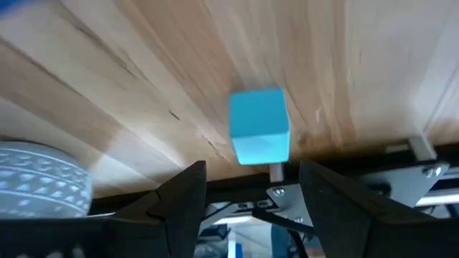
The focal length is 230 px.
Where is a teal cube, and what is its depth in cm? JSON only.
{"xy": [258, 127], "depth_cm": 11.1}
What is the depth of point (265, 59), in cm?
11.6
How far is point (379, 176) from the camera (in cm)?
16.7
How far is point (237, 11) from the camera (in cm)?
9.5
